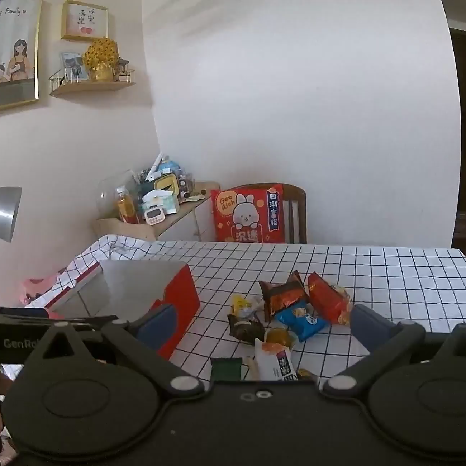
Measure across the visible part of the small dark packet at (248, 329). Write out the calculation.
Real size ≈ 5.6 cm
Edges: (229, 329), (264, 329)
Apparent size = 264 − 229 = 35 px
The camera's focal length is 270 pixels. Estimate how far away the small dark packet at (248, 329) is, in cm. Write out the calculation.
Distance from the camera = focal length × real size / apparent size = 270 × 5.6 / 35 = 43.2 cm
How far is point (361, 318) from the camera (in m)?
0.110
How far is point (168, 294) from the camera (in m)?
0.436
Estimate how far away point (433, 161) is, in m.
1.066
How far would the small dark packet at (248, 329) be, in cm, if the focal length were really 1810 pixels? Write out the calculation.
Distance from the camera = focal length × real size / apparent size = 1810 × 5.6 / 35 = 289.6 cm
